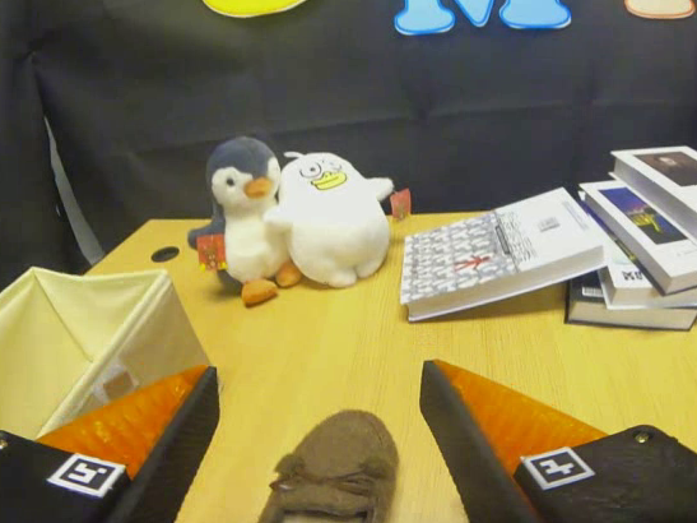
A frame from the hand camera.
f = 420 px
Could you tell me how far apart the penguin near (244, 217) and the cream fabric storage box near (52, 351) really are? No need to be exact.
about 32 cm

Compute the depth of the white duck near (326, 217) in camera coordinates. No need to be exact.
about 54 cm

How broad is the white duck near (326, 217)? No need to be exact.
about 16 cm

